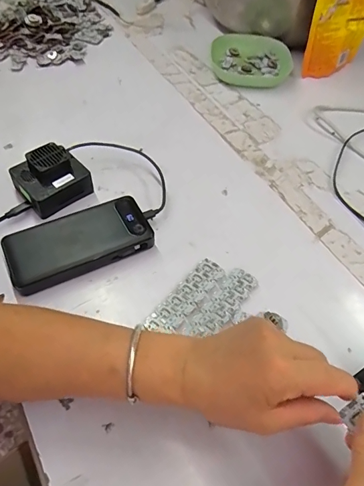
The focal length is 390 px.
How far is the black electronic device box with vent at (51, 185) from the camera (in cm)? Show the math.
Endpoints: (22, 197), (82, 163)
Real size ≈ 8.6 cm
Apparent size = √((82 - 22)² + (197 - 163)²) = 69 px
Distance from the camera = focal length · real size / apparent size = 390 · 8.6 / 69 = 48.6 cm
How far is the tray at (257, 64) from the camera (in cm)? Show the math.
Endpoints: (210, 57), (293, 64)
Real size ≈ 15.2 cm
Apparent size = √((293 - 210)² + (64 - 57)²) = 83 px
Distance from the camera = focal length · real size / apparent size = 390 · 15.2 / 83 = 71.4 cm
